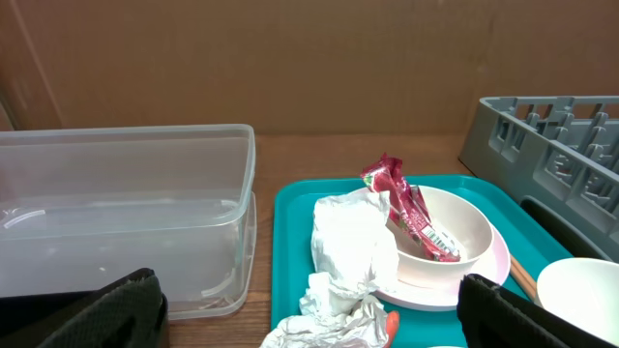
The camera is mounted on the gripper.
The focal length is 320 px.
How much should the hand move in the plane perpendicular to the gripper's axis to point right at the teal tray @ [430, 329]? Needs 4.0 inches to the right and 6.2 inches down to point at the teal tray.
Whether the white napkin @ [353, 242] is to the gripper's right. Yes
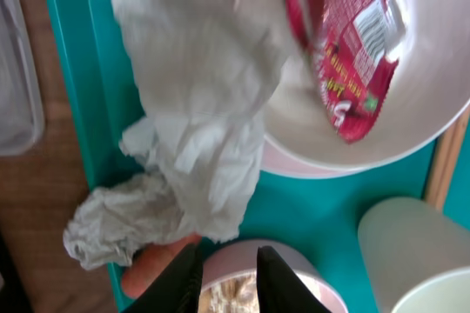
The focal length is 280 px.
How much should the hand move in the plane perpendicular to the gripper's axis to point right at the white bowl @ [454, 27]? Needs 4.4 inches to the right and 2.7 inches up to point at the white bowl @ [454, 27].
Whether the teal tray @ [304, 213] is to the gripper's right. Yes
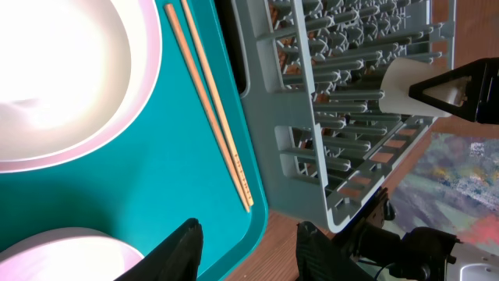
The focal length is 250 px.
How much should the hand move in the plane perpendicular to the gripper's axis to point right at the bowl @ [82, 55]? Needs 4.8 inches to the left and 1.9 inches up to point at the bowl @ [82, 55].
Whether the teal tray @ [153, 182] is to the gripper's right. No
